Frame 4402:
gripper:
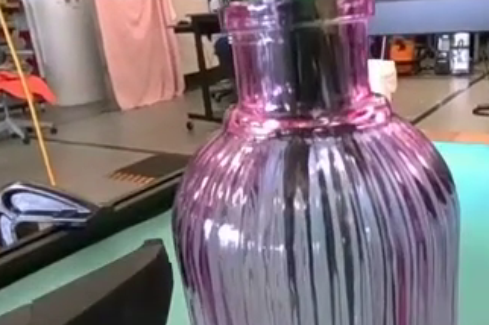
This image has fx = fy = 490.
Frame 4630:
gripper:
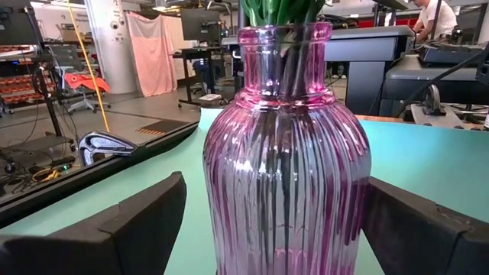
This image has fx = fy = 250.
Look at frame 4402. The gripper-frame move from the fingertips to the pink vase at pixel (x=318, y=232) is 0.8 centimetres left, 1.6 centimetres up and 1.7 centimetres back.
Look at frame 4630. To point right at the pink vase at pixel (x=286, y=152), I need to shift 0.3 centimetres right and 2.5 centimetres up.
